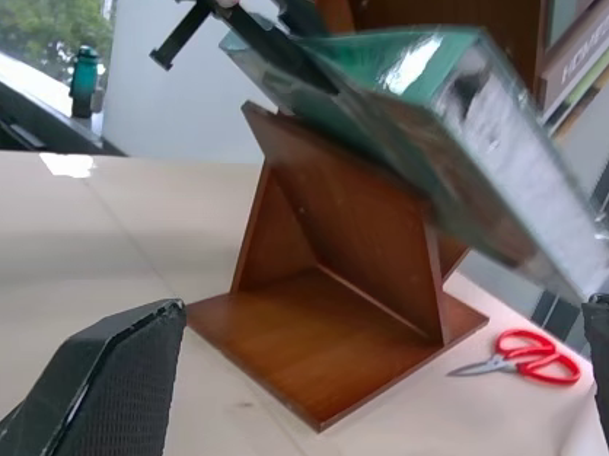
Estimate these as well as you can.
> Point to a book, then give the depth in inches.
<433, 126>, 9 inches
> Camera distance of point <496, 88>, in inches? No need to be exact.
9
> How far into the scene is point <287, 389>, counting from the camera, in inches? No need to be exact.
16
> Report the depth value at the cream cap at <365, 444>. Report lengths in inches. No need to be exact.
no cream cap in view
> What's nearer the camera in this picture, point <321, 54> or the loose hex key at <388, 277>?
loose hex key not found
